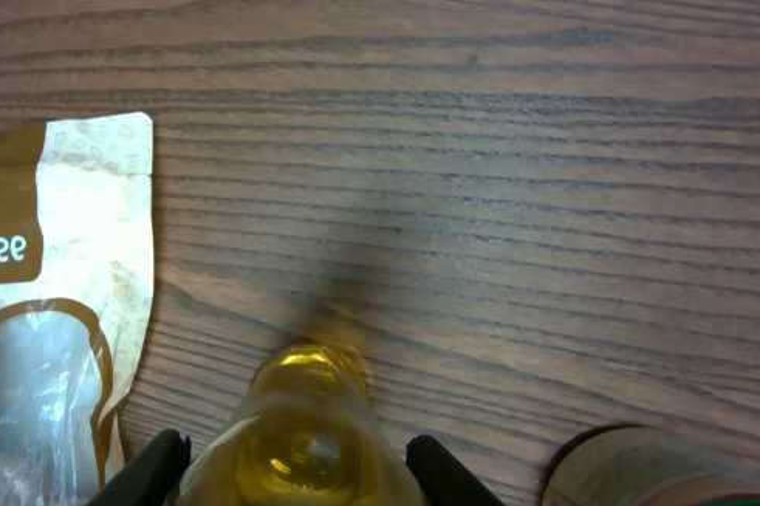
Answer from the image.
left or right for the green-lidded jar at pixel (647, 495)
Format: JSON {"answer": "right"}
In image space from the wrist cam, does the gripper go up or down toward the green-lidded jar at pixel (647, 495)? Format: JSON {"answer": "down"}
what's the forward distance to the green-lidded jar at pixel (647, 495) from the fingertips along the gripper's axis
Answer in m. Format: JSON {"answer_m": 0.025}
